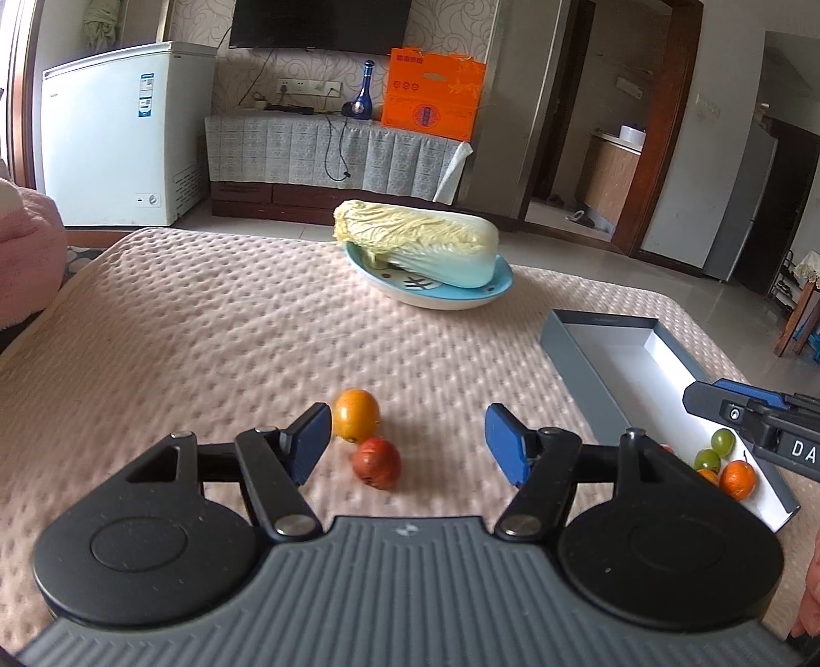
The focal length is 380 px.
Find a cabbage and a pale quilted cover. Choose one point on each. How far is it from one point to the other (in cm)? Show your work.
Cabbage: at (445, 246), depth ≈ 41.0 cm
Pale quilted cover: at (218, 336), depth ≈ 31.1 cm
Difference in the image plane ≈ 23.0 cm
Depth difference = 41.0 - 31.1 = 9.9 cm
Total distance = sqrt(difference in the image plane^2 + depth difference^2) = sqrt(23.0^2 + 9.9^2) = 25.0 cm
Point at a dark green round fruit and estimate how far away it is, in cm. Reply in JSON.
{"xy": [724, 438], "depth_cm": 26.7}
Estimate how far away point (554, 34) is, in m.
1.552
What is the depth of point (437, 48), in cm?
163.8
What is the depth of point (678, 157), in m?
1.960
